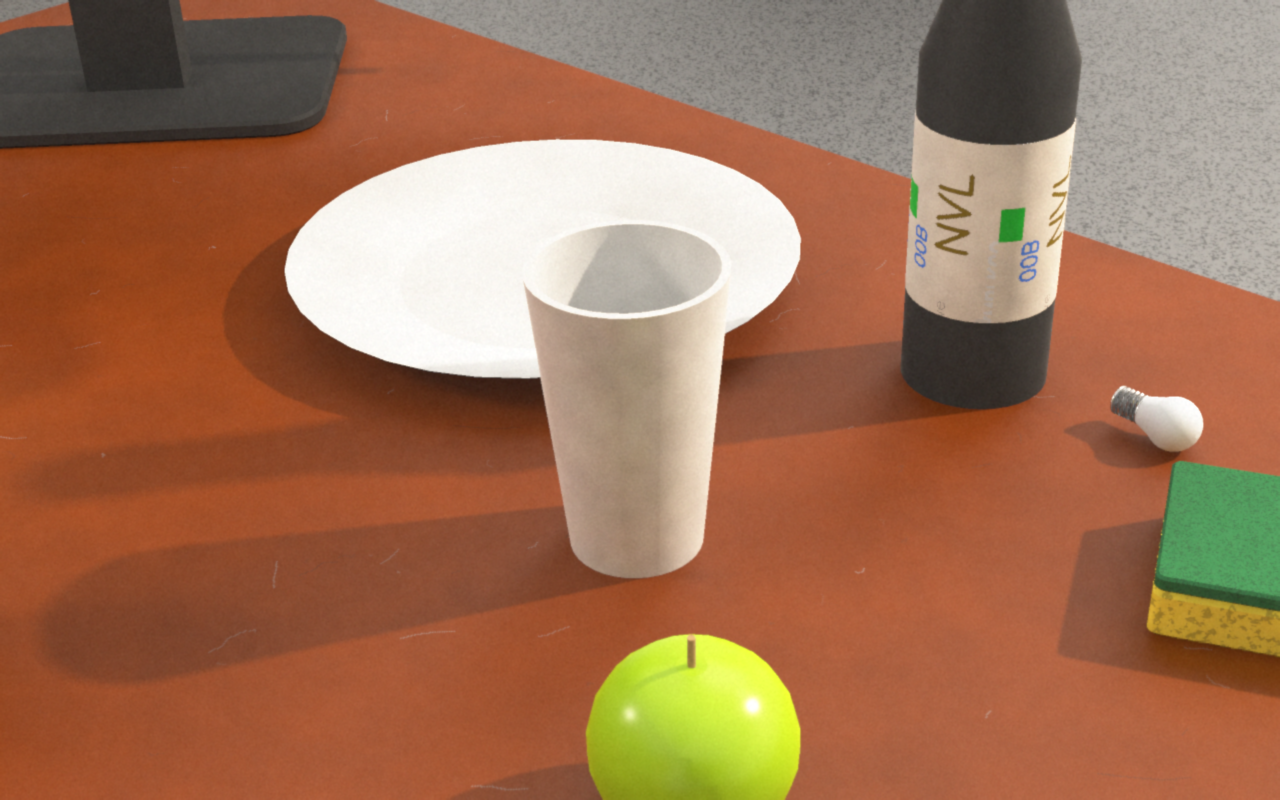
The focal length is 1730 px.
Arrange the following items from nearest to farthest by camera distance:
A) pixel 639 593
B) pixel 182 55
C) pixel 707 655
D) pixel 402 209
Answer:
1. pixel 707 655
2. pixel 639 593
3. pixel 402 209
4. pixel 182 55

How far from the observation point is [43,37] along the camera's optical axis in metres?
1.06

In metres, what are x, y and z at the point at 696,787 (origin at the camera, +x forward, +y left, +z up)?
(0.470, -0.015, -0.105)

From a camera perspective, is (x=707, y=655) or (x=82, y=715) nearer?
(x=707, y=655)

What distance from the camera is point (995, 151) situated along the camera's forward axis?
637mm

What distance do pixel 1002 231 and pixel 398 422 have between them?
0.25 metres

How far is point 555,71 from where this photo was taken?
3.344ft

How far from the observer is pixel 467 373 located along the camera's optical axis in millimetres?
694

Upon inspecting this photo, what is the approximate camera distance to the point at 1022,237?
2.154 ft

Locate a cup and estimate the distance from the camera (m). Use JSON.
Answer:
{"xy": [631, 385], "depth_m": 0.559}

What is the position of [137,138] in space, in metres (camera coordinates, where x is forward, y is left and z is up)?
(0.945, 0.274, 0.143)

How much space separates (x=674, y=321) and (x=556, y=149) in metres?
0.35

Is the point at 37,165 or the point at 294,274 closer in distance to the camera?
the point at 294,274

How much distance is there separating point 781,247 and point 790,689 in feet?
0.91

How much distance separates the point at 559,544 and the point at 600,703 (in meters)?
0.14

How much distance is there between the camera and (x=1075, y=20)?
313.0cm

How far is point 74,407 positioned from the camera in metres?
0.72

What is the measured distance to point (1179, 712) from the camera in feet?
1.79
